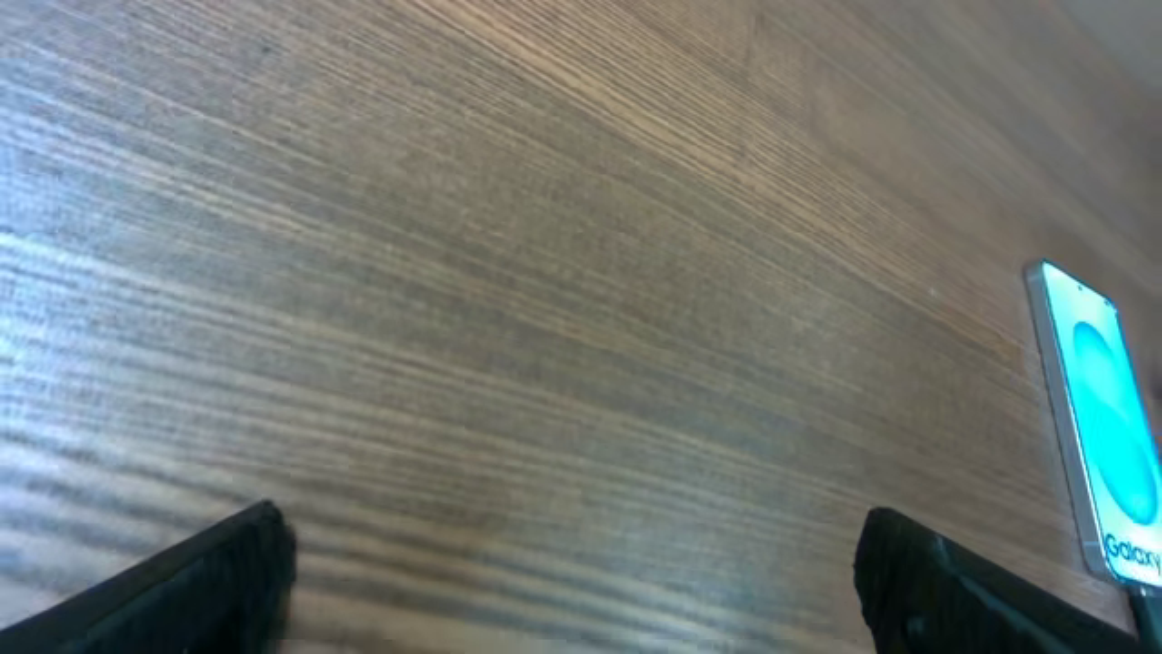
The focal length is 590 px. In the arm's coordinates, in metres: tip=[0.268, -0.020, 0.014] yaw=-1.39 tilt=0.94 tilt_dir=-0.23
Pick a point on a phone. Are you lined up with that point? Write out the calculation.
Phone: pixel (1099, 415)
Where the gripper would land, going straight down: (503, 542)
Error right in the image: about 0.278 m
Error up in the image: about 0.059 m
Image right, in the arm's axes = (cos(yaw), sin(yaw)) = (cos(-1.39), sin(-1.39)) = (0.180, -0.984)
Image up, in the arm's axes = (-sin(yaw), cos(yaw)) = (0.984, 0.180)
Move = error right * image right + error up * image up = 0.278 * (0.180, -0.984) + 0.059 * (0.984, 0.180) = (0.108, -0.263) m
New position = tip + move = (0.268, -0.020) + (0.108, -0.263) = (0.376, -0.283) m
Distance to move = sqrt(0.108^2 + (-0.263)^2) = 0.284 m
Lined up (within 0.02 m)? 0.284 >= 0.02, so no
